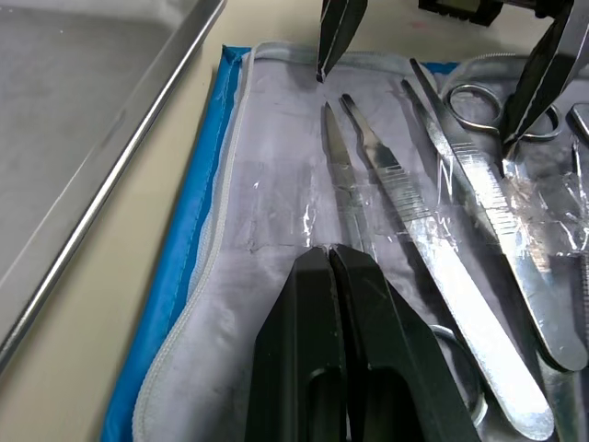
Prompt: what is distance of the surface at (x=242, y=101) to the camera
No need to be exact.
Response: The camera is 6 inches from the surface at (x=242, y=101).

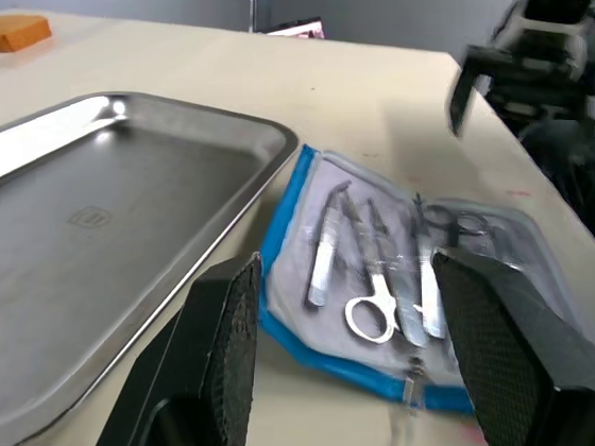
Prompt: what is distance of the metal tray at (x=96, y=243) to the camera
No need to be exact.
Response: The camera is 10 inches from the metal tray at (x=96, y=243).

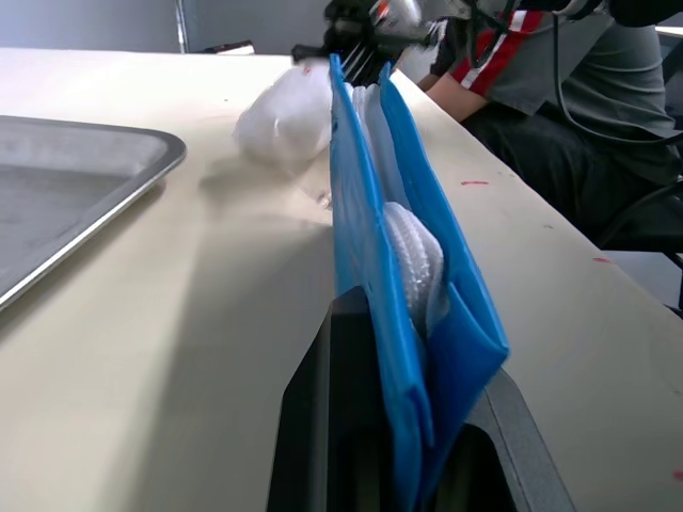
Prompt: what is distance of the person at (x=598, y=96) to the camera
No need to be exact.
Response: The camera is 33 inches from the person at (x=598, y=96).

